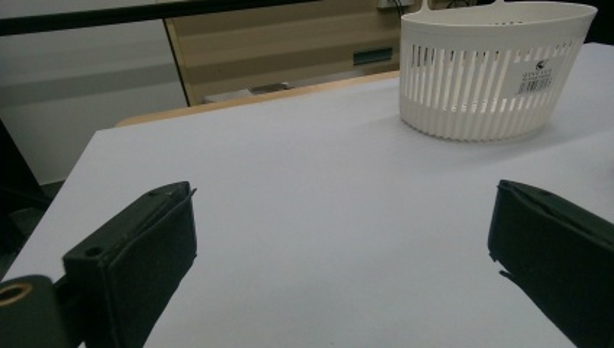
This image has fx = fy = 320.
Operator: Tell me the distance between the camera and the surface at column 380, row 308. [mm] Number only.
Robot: 158
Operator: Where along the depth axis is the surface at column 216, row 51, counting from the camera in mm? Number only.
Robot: 1326
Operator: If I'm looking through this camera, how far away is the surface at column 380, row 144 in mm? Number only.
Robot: 302
